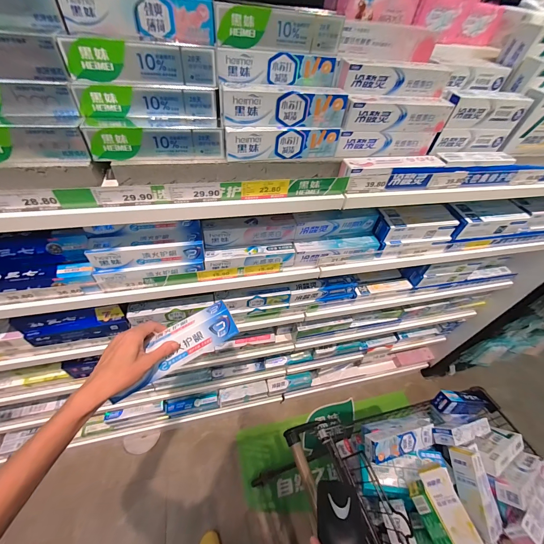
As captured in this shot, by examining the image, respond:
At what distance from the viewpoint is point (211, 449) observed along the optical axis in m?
1.294

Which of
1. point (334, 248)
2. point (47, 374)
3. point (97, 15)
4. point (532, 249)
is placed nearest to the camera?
point (97, 15)

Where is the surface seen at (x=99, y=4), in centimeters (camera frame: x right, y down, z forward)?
(-25.6, -39.9, 39.5)

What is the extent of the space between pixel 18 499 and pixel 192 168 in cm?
50.9

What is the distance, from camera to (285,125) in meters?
0.489

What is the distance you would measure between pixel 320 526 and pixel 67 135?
72.3cm

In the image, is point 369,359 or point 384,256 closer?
point 384,256

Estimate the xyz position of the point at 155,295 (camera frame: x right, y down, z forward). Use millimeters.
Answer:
(-296, 58, 672)

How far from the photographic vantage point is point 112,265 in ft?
1.881

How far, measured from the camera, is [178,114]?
0.471m

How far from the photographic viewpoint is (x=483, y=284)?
105.1 cm

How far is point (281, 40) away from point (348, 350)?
114.4cm

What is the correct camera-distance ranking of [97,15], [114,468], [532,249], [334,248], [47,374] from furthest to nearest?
[114,468] → [532,249] → [47,374] → [334,248] → [97,15]

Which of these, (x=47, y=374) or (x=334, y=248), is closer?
(x=334, y=248)

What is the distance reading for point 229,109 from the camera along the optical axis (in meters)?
0.450

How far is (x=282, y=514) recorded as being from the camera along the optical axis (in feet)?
3.739

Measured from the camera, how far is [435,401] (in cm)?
80.4

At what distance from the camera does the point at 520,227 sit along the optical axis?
31.99 inches

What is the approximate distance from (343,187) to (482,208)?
528mm

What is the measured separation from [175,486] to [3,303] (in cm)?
110.7

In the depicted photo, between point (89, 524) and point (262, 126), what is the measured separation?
1.643 meters

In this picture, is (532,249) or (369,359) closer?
(532,249)

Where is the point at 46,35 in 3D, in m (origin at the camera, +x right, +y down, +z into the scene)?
(-0.311, -0.326, 0.366)
